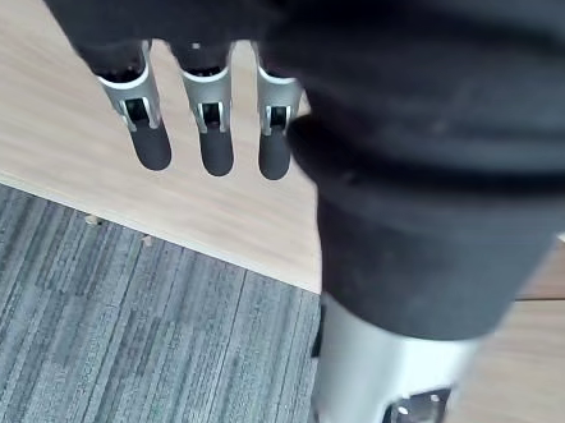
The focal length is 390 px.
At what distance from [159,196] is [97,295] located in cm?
16.8

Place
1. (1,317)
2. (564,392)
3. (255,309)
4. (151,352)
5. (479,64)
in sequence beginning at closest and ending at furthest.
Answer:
(479,64)
(564,392)
(1,317)
(151,352)
(255,309)

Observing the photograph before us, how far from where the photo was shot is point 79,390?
49.6cm

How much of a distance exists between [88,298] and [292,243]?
0.319 meters

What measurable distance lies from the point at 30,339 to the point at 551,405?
61.1cm

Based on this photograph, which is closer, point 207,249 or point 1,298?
point 1,298

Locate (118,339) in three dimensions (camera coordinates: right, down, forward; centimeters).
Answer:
(-23.7, 18.4, 53.4)

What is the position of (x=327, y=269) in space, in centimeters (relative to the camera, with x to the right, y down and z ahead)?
(0.7, 0.9, 6.1)

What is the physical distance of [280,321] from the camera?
2.172ft

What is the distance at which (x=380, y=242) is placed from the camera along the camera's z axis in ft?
0.167

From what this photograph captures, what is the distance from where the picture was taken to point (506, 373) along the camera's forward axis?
435 millimetres

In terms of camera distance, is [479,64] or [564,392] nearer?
[479,64]

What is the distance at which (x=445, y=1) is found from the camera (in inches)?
1.29

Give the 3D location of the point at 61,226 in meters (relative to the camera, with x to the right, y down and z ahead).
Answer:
(-0.313, 0.022, 0.532)

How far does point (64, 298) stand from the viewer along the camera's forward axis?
512 millimetres

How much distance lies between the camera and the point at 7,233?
0.498 metres

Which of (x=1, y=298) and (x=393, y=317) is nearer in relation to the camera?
(x=393, y=317)

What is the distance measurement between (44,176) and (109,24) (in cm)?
50.4

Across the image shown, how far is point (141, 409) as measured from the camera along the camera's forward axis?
20.74 inches

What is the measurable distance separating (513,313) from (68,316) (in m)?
0.560

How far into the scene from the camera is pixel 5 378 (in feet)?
1.509

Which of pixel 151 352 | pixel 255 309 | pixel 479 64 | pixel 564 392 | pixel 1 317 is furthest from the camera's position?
pixel 255 309

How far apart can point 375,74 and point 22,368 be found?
59.6 cm
